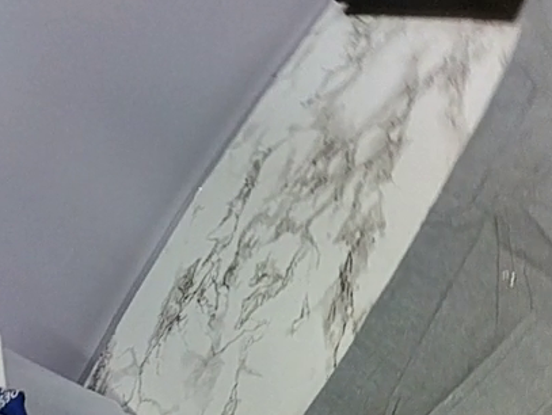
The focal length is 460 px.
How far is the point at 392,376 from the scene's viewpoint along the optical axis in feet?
0.957

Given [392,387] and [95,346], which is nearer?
[392,387]

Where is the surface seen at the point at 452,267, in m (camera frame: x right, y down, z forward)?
(0.125, 0.042, 0.306)

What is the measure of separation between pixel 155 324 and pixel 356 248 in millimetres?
228

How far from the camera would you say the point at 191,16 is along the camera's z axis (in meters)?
0.497

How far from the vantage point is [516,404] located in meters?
0.241

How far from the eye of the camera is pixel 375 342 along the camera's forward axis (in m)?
0.314

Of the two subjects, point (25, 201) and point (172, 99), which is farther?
point (172, 99)

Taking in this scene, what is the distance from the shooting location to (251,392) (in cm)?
35.4

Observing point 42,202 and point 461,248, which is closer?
point 461,248

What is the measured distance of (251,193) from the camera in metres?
0.477

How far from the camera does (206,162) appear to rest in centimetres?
55.3

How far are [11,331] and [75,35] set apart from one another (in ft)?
1.057

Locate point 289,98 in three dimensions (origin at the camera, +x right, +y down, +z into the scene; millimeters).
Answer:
(16, -128, 526)

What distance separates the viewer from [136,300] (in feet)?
1.619

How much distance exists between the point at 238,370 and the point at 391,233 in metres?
0.173

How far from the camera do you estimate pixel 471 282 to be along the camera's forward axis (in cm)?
29.3

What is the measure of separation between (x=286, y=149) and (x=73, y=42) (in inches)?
9.85

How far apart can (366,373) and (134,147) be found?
0.346 metres

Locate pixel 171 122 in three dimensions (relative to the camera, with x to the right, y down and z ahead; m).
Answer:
(-0.121, -0.099, 0.517)

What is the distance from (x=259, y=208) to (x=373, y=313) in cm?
17.7

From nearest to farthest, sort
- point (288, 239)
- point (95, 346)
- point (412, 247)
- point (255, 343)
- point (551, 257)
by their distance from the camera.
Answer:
point (551, 257) → point (412, 247) → point (255, 343) → point (288, 239) → point (95, 346)

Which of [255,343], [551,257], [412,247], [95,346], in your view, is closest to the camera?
[551,257]
